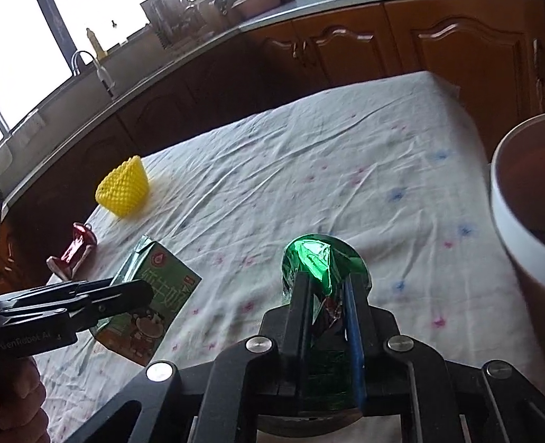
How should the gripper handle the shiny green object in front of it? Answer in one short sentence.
Close the jaws gently around its sides so it isn't squashed, then lift it straight up.

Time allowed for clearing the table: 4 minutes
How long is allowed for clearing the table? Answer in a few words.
4 minutes

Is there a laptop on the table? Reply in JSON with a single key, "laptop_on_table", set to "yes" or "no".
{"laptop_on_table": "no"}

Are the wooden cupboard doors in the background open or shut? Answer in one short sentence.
The wooden cupboard doors are shut.

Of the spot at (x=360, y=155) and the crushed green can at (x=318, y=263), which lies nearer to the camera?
The crushed green can at (x=318, y=263)

